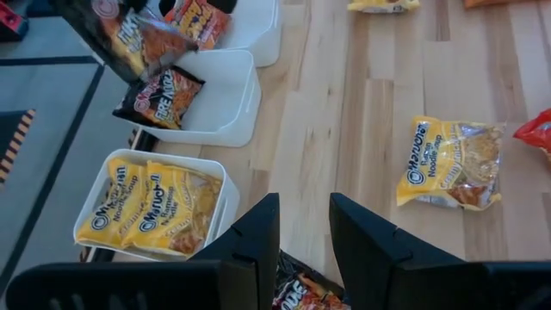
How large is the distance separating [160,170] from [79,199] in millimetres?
1448

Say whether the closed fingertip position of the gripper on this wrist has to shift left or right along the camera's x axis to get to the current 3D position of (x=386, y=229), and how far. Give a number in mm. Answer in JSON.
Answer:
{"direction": "right", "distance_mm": 19}

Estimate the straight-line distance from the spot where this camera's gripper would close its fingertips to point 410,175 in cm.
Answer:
28.2

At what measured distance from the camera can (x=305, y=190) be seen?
1.347ft

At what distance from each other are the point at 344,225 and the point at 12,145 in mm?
2387

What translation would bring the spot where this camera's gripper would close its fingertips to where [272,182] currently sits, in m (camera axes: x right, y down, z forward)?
(-0.019, 0.018, 0.318)

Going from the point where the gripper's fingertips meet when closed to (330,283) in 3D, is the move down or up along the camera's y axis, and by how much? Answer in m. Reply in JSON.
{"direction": "down", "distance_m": 0.135}

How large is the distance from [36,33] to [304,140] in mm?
2825

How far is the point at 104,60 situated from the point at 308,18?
379 mm

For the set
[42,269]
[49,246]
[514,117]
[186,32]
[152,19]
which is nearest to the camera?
[42,269]

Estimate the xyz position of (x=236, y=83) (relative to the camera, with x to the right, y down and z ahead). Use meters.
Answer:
(-0.076, -0.135, 0.506)

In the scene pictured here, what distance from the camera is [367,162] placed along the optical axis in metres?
0.407

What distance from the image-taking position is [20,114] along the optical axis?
6.066ft

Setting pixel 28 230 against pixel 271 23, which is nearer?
pixel 271 23

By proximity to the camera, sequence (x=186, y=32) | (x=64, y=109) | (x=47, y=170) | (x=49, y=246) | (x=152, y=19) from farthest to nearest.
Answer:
(x=64, y=109) > (x=47, y=170) > (x=49, y=246) > (x=186, y=32) > (x=152, y=19)

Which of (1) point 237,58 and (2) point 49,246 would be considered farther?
(2) point 49,246

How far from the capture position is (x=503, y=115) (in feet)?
1.286

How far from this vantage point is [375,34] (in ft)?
1.625

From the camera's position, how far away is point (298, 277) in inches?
12.29

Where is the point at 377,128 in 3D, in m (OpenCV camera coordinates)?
(0.152, -0.045, 0.425)

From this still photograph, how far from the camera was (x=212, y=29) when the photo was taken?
52.1cm

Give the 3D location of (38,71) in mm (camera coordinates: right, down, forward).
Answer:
(-1747, -629, 2010)

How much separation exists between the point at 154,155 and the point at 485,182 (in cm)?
41.8

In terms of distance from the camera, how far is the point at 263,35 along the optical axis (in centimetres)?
45.9

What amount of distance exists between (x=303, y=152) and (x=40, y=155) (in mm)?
1934

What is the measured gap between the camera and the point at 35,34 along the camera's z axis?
2210 mm

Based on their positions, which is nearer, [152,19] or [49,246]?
[152,19]
